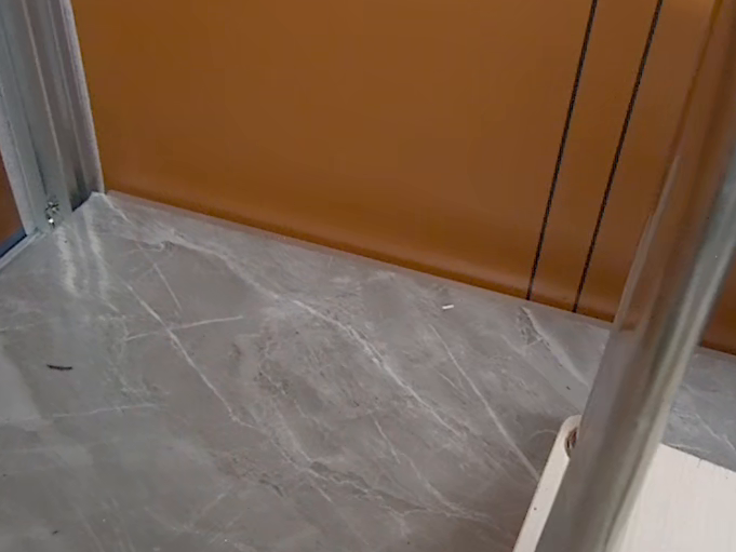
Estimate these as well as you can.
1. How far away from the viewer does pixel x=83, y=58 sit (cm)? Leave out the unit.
58.0
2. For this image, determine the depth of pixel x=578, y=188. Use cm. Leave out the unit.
50.6
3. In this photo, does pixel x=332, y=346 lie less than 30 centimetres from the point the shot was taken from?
No.
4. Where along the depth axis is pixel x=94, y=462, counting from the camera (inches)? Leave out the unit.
15.9
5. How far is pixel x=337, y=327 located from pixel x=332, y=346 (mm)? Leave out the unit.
17
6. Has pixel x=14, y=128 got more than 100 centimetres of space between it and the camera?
No.
